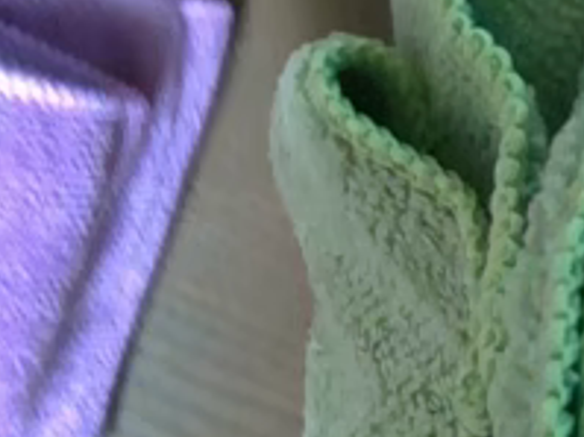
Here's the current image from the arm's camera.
**Question:** Please tell me the depth of point x=180, y=180 as seen from the camera. I need it in inches. Number only.
**Answer:** 9.1

**Question:** For this image, is the camera closer to point x=503, y=426 or not, when compared with point x=250, y=379? Yes or no?
**Answer:** Yes.

**Question:** What's the distance to point x=101, y=180 from the camera position, in inches? Number only.
**Answer:** 7.0

**Question:** What's the distance from my viewpoint to point x=242, y=300, in inches? Number only.
**Answer:** 10.2

**Question:** What's the distance from my viewpoint to point x=145, y=379, in inches? Number only.
**Answer:** 10.2

**Question:** How far is point x=101, y=180 from point x=242, y=300, in inches? Number only.
**Answer:** 3.5

**Question:** From point x=250, y=379, how far is point x=145, y=379, in inches? Number only.
**Answer:** 1.0

